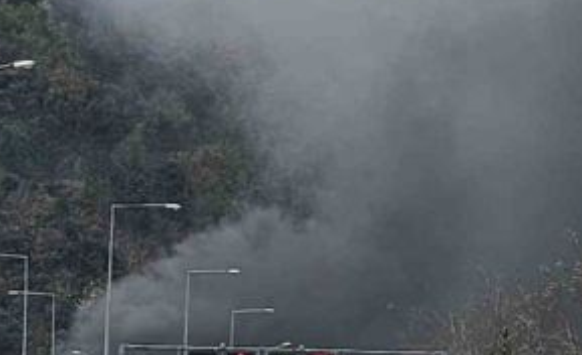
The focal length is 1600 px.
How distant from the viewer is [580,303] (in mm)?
46678

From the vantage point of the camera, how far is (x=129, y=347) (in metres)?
73.8

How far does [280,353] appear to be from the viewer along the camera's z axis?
227 ft

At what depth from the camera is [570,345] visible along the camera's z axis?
1629 inches

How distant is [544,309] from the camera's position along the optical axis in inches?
2114
